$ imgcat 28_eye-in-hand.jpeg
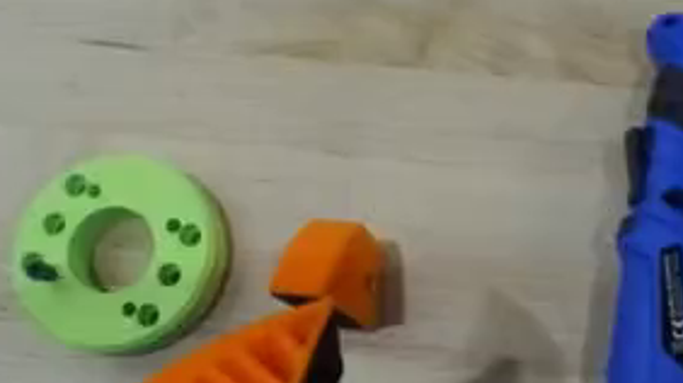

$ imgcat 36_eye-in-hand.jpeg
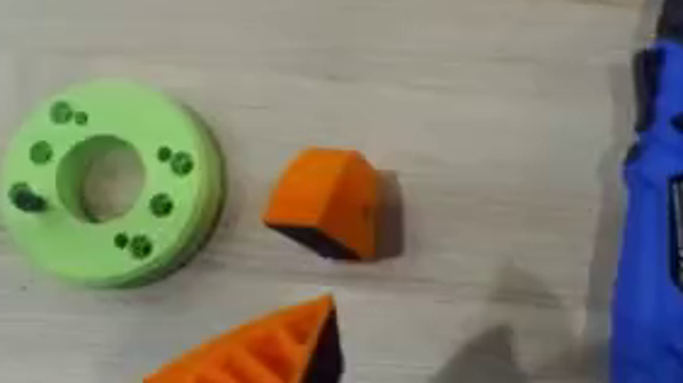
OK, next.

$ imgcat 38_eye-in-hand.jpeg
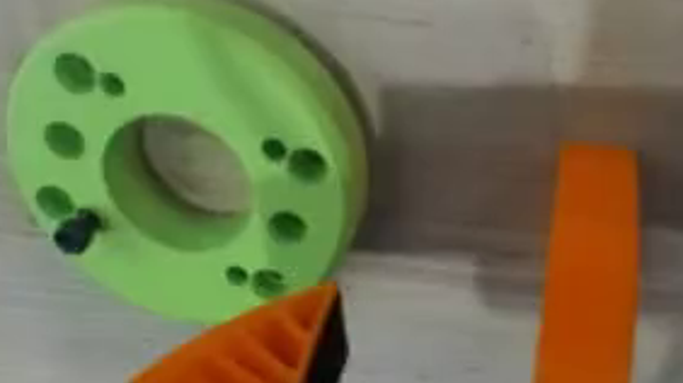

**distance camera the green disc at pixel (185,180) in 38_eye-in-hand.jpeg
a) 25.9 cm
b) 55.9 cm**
a

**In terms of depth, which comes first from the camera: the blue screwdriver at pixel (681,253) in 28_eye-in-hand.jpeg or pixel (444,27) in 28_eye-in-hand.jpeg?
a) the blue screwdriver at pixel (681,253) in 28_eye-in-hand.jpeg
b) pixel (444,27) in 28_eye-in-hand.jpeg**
a

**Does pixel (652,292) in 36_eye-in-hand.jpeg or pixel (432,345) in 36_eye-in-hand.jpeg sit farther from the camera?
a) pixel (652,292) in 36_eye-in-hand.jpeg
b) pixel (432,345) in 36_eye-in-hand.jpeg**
b

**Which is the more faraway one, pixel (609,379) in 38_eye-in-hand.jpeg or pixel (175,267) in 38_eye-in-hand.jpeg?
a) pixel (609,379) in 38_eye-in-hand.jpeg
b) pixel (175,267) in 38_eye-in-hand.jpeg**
b

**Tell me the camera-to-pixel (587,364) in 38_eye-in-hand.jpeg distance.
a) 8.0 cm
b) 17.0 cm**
b

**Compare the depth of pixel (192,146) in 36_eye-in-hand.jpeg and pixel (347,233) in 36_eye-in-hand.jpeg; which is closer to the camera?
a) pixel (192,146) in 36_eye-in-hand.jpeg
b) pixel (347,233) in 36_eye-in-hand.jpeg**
b

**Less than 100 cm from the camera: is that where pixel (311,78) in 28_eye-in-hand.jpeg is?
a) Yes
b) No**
a

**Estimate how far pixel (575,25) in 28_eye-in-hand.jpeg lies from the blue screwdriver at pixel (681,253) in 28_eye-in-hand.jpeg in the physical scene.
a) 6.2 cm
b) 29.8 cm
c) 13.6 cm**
c

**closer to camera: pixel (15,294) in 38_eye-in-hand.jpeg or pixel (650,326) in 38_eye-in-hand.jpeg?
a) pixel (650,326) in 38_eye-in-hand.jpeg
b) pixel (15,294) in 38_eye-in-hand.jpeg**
a

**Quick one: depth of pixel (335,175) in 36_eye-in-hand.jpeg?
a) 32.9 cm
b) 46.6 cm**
a

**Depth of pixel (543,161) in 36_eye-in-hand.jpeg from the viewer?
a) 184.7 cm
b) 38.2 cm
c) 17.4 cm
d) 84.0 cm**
b

